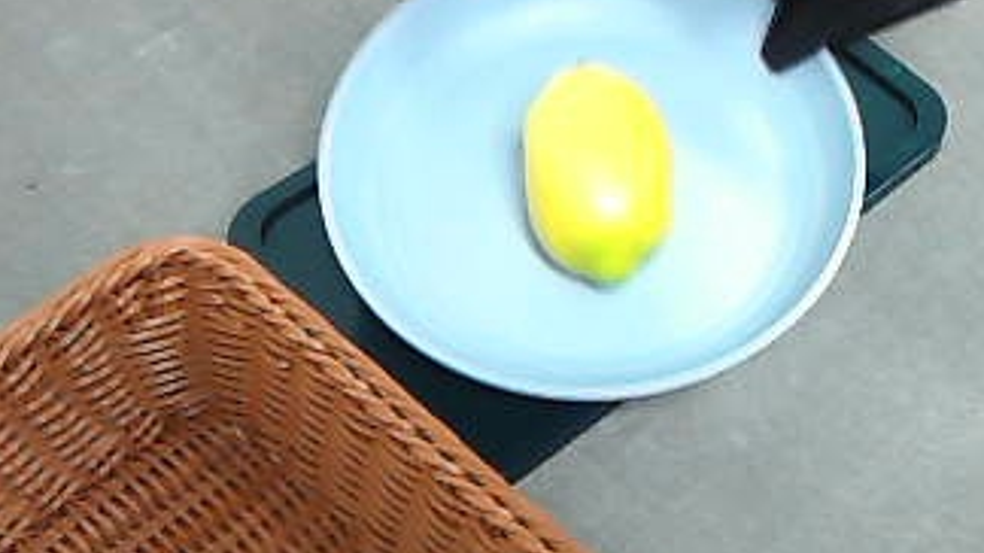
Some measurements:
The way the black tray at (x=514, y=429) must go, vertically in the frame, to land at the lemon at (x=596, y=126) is up.
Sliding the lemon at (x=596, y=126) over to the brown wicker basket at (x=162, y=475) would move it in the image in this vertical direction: down.
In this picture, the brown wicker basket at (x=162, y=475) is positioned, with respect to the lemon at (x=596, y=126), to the left.
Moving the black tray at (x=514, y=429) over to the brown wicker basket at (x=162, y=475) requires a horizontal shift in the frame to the left.
